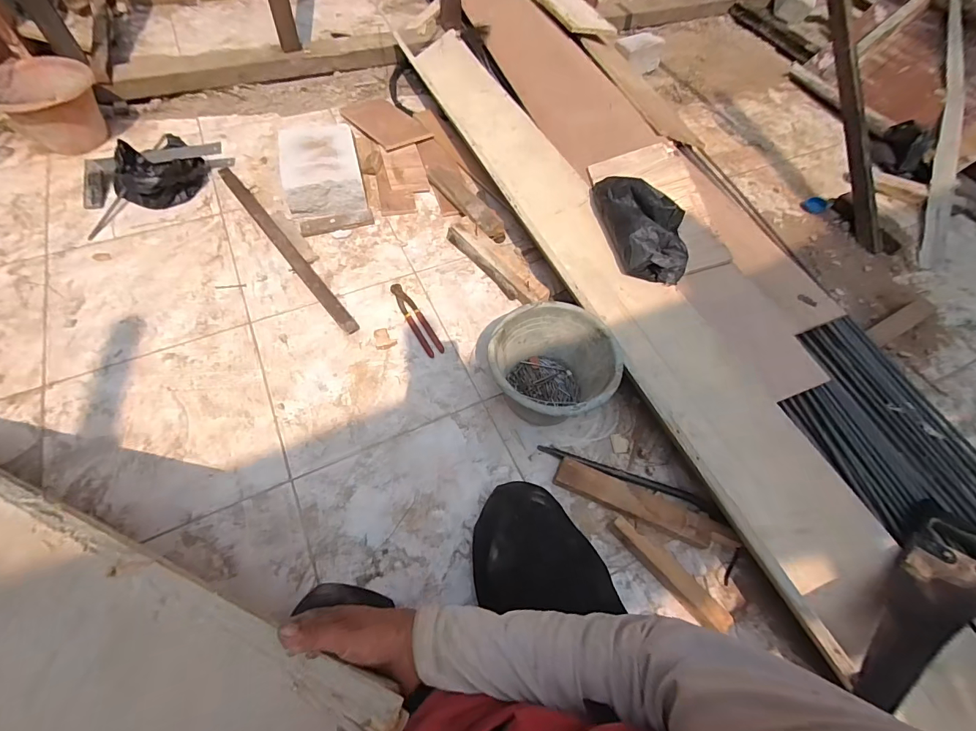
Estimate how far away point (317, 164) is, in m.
1.115
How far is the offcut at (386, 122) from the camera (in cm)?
134.6
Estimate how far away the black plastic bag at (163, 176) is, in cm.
113.8
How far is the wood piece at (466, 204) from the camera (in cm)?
118.0
